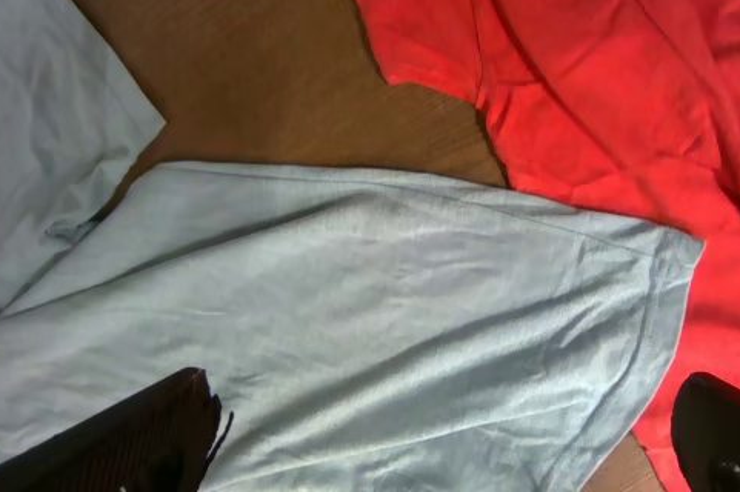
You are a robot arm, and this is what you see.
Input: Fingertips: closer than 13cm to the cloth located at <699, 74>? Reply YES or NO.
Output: NO.
